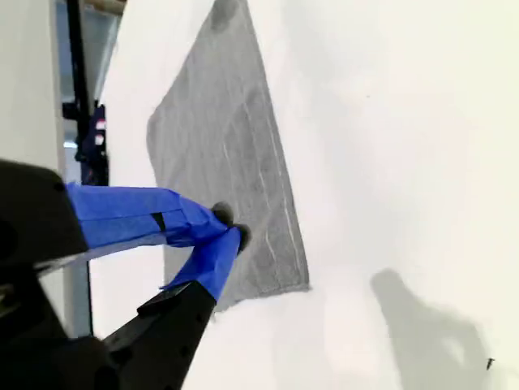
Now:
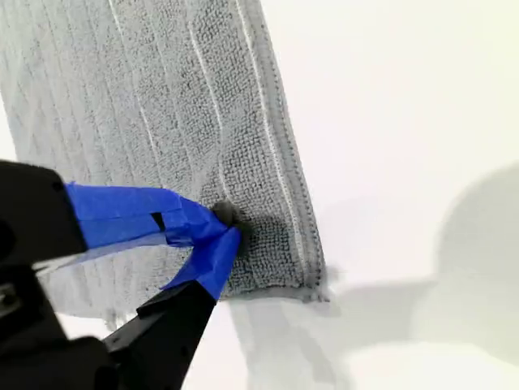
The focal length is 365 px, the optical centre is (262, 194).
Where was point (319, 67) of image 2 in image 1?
[309, 186]
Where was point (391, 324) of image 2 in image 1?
[336, 310]
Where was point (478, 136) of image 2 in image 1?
[363, 220]
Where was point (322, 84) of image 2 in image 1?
[310, 193]
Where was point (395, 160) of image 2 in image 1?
[337, 229]
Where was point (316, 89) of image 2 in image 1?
[308, 196]
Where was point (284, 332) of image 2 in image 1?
[292, 321]
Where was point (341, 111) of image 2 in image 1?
[317, 206]
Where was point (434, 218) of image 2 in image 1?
[350, 256]
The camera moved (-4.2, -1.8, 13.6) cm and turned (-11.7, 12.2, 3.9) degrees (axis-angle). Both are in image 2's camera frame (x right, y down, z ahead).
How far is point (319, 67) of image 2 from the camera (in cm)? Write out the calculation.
Same point in image 1: (309, 186)
Lens distortion: small
Corrected for the turn = (309, 186) rotated by (11.7, -12.2, -3.9) degrees = (228, 109)
Disparity in x = 228 - 319 = -91 px
Pixels from centre = 228 - 262 = -34 px
Depth = (focal length × move right - pixels from centre × move ahead) / disparity = (365 × (-4.2) - (-34) × 13.6) / (-91) = (-1533 - (-462.4)) / (-91) = -1070.6 / (-91) = 11.8 cm
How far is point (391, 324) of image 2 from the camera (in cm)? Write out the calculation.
Same point in image 1: (336, 310)
Lens distortion: small
Corrected for the turn = (336, 310) rotated by (11.7, -12.2, -3.9) degrees = (260, 228)
Disparity in x = 260 - 391 = -131 px
Pixels from centre = 260 - 262 = -2 px
Depth = (focal length × move right - pixels from centre × move ahead) / disparity = (365 × (-4.2) - (-2) × 13.6) / (-131) = (-1533 - (-27.2)) / (-131) = -1505.8 / (-131) = 11.5 cm
